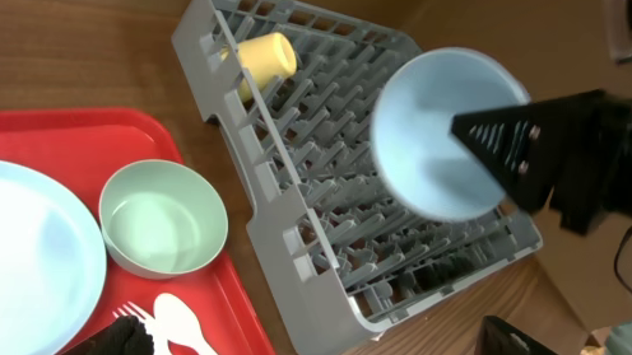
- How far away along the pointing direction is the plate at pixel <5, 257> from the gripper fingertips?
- ~20.1 cm
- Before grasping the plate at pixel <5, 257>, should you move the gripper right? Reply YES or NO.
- NO
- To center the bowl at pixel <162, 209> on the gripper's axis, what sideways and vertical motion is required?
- 15.8 cm left, then 13.5 cm down
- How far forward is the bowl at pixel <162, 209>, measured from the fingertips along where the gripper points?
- ~30.7 cm
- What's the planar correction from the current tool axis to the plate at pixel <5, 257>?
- 24.9 cm left, then 12.2 cm down
